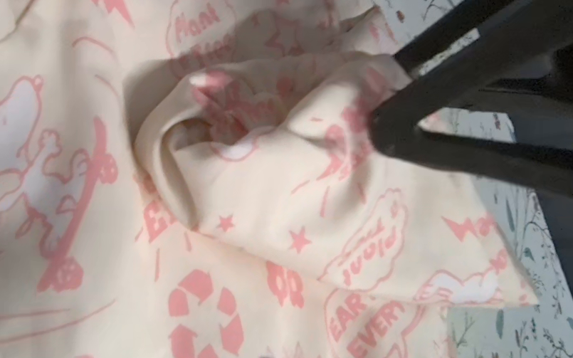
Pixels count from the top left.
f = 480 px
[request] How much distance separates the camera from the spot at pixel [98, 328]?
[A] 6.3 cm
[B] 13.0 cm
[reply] B
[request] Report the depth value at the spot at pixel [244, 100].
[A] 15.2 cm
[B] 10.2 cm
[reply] A
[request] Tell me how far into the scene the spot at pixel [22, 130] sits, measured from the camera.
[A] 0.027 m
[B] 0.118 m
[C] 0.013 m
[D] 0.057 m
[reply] B
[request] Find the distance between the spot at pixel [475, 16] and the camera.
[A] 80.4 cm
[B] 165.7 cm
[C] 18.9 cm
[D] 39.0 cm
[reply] C
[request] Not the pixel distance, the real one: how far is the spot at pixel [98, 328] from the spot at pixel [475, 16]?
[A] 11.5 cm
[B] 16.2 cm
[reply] B
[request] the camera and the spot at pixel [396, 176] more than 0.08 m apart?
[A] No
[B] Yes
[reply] B
